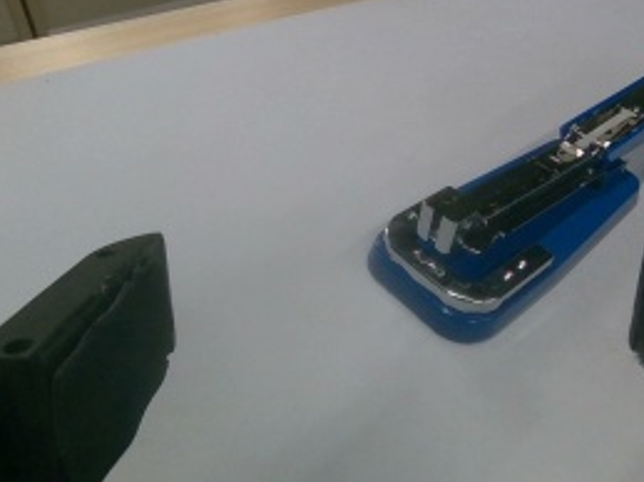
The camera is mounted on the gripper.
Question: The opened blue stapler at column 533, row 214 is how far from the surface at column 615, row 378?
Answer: Roughly 6.4 cm.

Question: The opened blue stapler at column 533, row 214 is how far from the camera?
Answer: Roughly 20.3 cm.

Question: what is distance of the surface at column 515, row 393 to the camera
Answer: Roughly 17.6 cm.

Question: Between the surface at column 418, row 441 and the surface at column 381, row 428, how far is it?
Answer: Roughly 1.2 cm.

